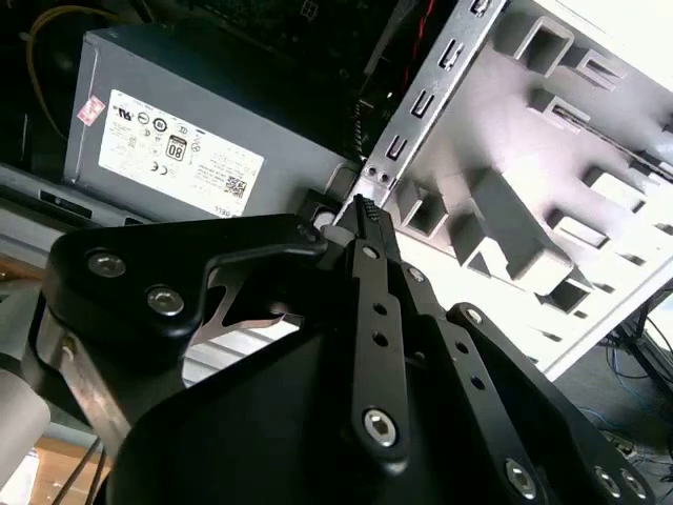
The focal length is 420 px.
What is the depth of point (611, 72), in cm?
29.9
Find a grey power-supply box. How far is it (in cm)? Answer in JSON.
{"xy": [195, 125], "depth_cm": 20.3}
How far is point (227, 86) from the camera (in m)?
0.21
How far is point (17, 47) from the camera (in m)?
0.31
